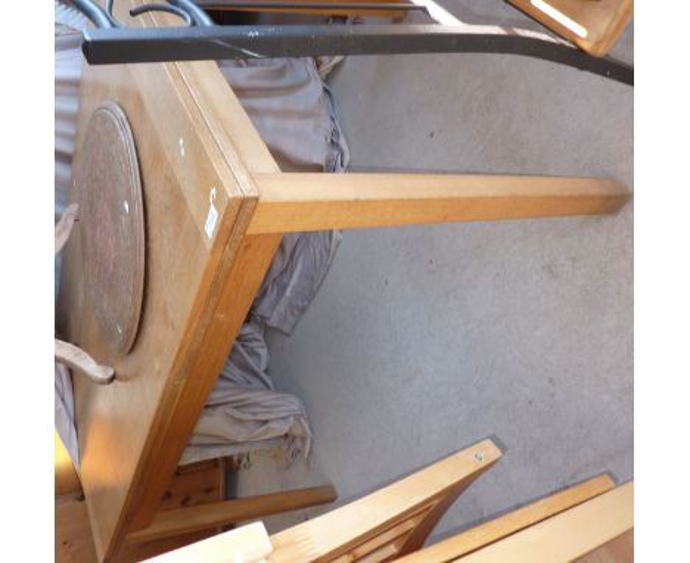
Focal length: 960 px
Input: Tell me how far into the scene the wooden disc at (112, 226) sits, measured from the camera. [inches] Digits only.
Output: 73.8
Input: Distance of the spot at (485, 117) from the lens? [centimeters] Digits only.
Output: 200.2
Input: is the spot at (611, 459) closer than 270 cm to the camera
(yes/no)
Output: yes
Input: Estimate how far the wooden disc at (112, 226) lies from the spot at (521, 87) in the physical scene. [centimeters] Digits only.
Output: 84.7
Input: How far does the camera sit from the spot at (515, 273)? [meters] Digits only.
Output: 1.909
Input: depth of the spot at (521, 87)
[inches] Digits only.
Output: 74.9
